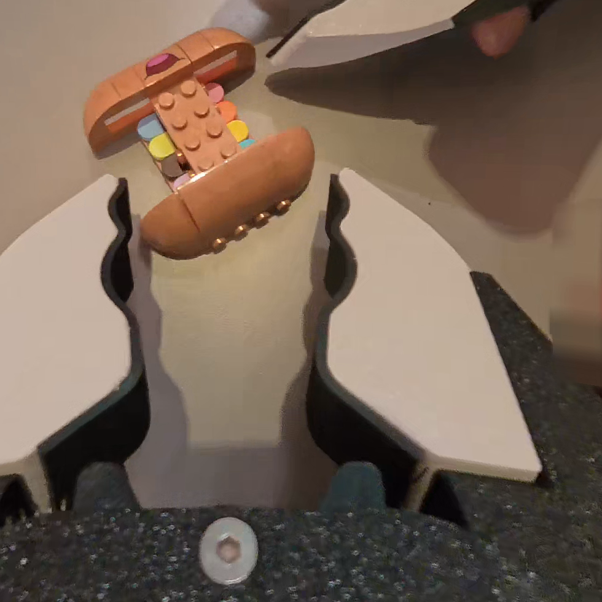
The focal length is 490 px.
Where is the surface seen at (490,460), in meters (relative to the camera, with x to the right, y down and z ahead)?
(0.023, 0.019, 0.070)

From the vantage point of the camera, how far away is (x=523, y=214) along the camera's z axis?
0.17 meters

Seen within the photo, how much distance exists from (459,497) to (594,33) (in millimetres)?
190

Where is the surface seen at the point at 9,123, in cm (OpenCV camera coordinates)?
(-10.0, -6.1, 15.0)

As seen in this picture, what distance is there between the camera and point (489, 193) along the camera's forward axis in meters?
0.17

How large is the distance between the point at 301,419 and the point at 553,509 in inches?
3.81

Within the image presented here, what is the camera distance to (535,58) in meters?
0.18

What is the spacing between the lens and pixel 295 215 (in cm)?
16.2

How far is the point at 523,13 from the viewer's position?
5.34 inches

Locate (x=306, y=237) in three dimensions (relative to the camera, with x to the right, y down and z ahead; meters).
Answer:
(0.001, -0.022, 0.162)

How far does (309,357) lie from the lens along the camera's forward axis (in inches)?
6.28

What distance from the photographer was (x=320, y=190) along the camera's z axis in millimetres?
164

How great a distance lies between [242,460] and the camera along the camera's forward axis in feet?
0.51

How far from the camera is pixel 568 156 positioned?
0.582 feet
